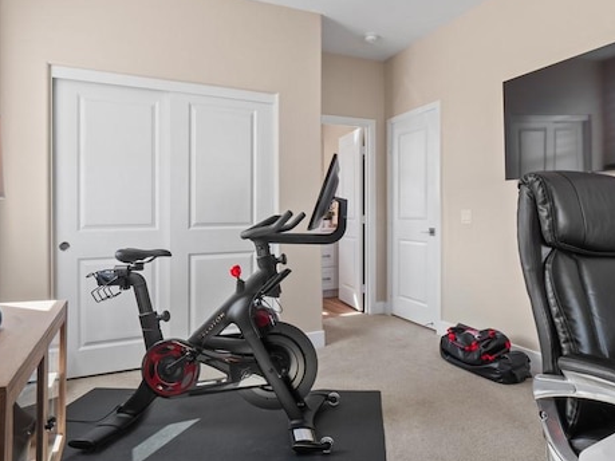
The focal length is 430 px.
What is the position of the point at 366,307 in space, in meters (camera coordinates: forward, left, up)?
(4.80, -0.67, -0.86)

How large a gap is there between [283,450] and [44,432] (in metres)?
1.07

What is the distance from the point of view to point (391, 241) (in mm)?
4723

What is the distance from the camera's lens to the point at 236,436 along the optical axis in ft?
7.32

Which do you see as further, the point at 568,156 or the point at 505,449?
the point at 568,156

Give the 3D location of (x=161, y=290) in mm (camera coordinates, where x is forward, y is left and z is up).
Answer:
(3319, 1058, -435)

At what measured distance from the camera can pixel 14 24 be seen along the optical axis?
292cm

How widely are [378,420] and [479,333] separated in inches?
47.7

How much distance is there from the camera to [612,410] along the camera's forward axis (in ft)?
3.64

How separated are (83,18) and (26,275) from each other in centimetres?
175

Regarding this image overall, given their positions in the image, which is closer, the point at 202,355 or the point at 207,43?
the point at 202,355

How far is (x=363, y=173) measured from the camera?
4806 millimetres

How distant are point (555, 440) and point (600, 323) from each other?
368 millimetres

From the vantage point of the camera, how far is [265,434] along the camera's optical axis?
223cm

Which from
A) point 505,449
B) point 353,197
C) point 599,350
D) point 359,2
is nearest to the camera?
point 599,350

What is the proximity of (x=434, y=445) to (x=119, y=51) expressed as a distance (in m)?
3.16

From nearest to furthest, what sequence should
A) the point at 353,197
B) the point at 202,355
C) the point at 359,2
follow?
the point at 202,355 < the point at 359,2 < the point at 353,197

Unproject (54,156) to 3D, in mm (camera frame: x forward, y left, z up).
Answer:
(3058, 1670, 501)

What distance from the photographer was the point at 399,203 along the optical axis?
15.0 ft

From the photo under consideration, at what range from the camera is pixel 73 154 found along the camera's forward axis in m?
3.09

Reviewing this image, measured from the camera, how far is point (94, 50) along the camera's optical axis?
3.08 metres

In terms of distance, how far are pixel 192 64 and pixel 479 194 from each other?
247 centimetres
